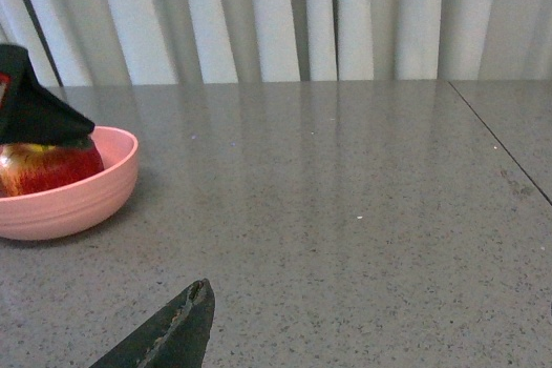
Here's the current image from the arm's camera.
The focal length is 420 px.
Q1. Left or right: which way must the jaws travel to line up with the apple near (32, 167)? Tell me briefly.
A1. left

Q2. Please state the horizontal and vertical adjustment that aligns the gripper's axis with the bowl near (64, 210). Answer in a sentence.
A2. It's 7.8 inches left and 3.3 inches down.

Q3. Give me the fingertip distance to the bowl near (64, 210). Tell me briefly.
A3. 10.7 inches away.

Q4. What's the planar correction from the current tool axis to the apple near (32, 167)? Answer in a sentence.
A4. It's 9.1 inches left and 2.6 inches down.

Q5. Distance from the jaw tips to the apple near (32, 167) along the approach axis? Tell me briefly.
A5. Estimated 7.7 inches.

